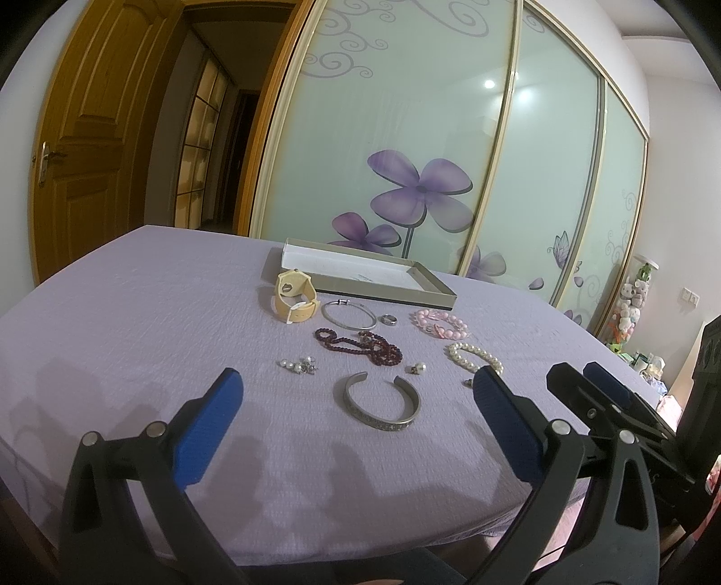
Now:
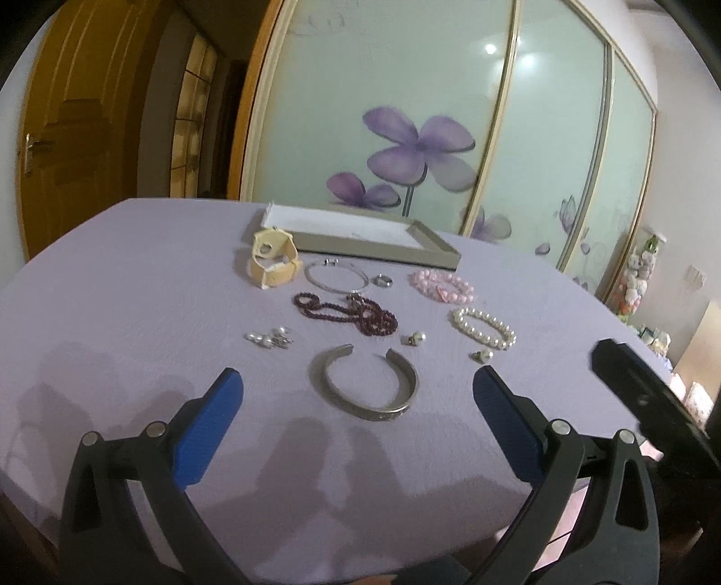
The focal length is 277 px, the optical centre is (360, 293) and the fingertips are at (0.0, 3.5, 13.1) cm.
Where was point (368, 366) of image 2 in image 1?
[379, 390]
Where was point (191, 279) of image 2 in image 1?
[221, 312]
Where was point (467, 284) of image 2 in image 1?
[462, 322]
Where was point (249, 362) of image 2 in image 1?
[283, 384]
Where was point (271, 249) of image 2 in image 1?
[291, 289]
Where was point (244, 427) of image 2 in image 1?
[283, 435]
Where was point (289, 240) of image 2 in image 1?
[308, 281]
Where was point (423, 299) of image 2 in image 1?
[423, 335]
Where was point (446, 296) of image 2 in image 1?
[443, 333]
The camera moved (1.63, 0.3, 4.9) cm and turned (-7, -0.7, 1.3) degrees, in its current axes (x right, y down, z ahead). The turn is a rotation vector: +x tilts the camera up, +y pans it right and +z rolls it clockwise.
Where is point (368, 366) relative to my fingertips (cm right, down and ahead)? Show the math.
Match in image 1: (379, 390)
Lens distortion: too large to triangulate
Estimated depth: about 20.3 cm
Right of the camera: about 0.6 cm
Down from the camera: about 5.5 cm
Offset = (right, down, depth) - fingertips = (0.6, 5.5, 20.3) - (0.0, 3.5, 13.1) = (0.6, 2.0, 7.2) cm
Would the fingertips close on that exact spot? no
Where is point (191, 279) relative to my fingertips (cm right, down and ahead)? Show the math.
Match in image 1: (221, 312)
Lens distortion: too large to triangulate
Estimated depth: about 24.5 cm
Right of the camera: about -17.3 cm
Down from the camera: about -1.4 cm
Offset = (right, down, depth) - fingertips = (-17.3, -1.4, 24.5) - (0.0, 3.5, 13.1) = (-17.3, -4.9, 11.4) cm
Would the fingertips close on that exact spot? no
